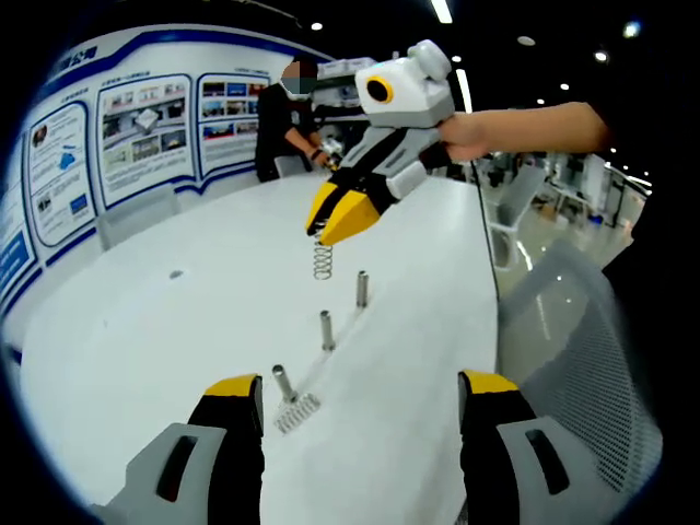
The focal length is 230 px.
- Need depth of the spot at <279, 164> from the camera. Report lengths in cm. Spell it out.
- One hundred thirty-five centimetres
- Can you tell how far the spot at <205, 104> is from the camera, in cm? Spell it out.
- One hundred forty-five centimetres
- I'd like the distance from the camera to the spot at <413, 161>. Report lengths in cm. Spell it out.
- Sixteen centimetres
